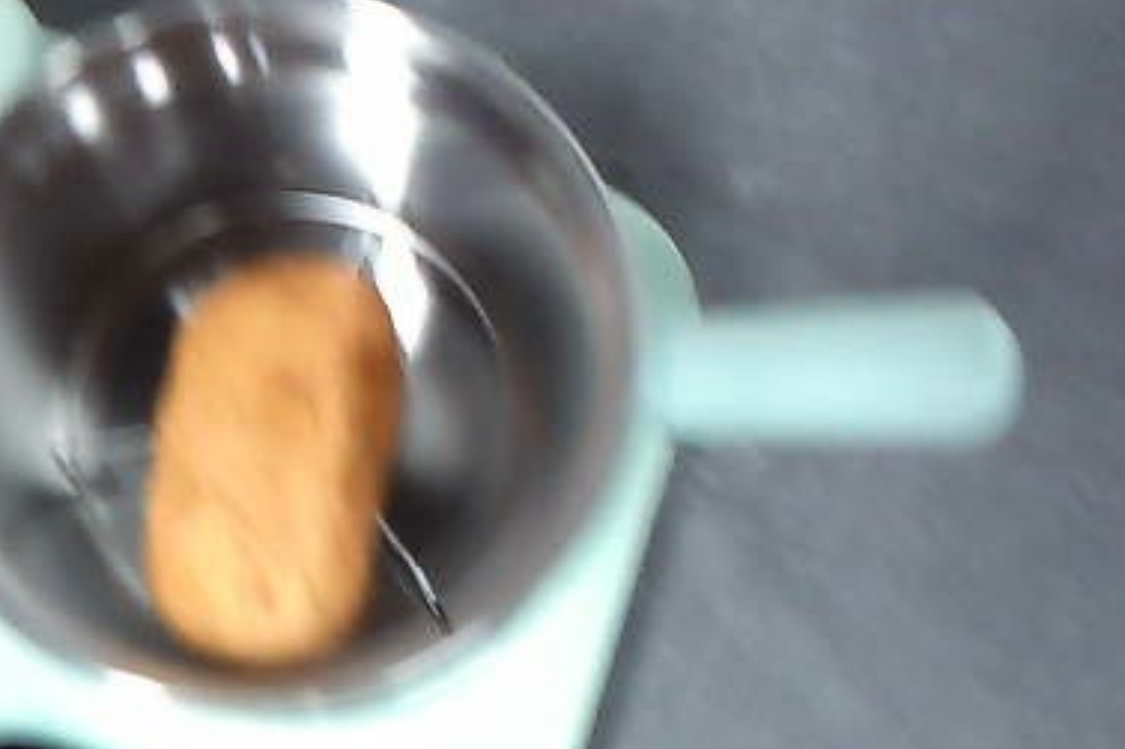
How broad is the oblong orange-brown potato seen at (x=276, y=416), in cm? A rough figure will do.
5 cm
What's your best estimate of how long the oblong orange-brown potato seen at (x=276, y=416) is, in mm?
88 mm
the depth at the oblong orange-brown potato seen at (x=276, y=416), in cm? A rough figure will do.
27 cm
